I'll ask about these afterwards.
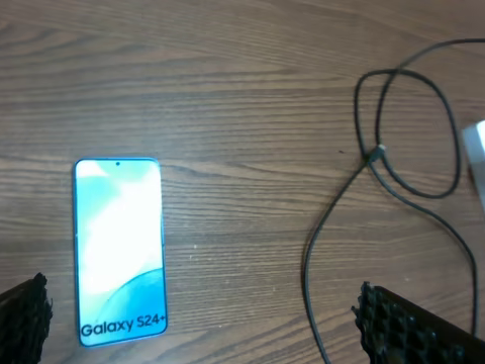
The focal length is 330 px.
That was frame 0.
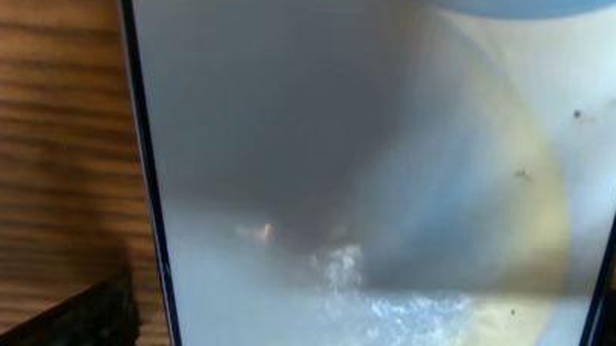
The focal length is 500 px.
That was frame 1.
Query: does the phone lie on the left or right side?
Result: right
